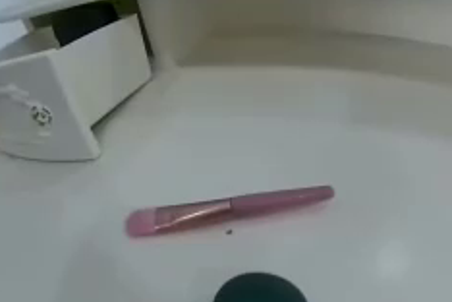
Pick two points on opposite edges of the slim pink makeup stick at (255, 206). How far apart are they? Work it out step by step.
Real size ≈ 10.8 cm
Opposite edges: (125, 225), (332, 195)
Apparent size = √((332 − 125)² + (225 − 195)²) = 209 px
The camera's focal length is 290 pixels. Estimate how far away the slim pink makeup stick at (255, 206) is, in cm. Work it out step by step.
Depth = focal length × real size / apparent size = 290 × 10.8 / 209 = 15.0 cm
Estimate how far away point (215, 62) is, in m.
0.248
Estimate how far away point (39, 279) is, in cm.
13.0
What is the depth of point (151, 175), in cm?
16.9
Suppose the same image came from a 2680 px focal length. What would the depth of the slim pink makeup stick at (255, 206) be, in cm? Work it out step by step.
Depth = focal length × real size / apparent size = 2680 × 10.8 / 209 = 138.5 cm
